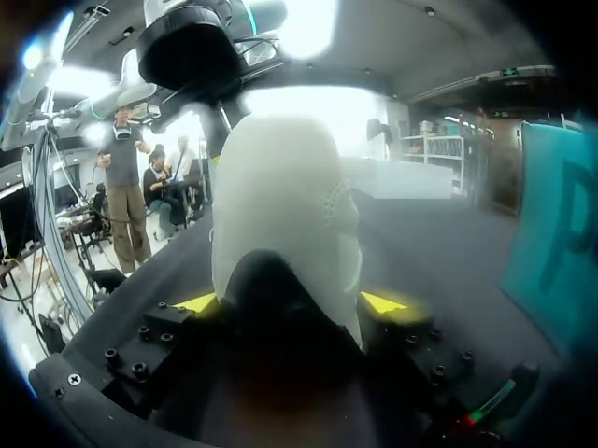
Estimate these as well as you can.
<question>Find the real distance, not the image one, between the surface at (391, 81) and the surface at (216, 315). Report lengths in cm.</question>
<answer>571.8</answer>
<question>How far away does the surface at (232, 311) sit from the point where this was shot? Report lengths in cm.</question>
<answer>7.9</answer>
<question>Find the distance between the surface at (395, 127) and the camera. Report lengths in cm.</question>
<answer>426.9</answer>
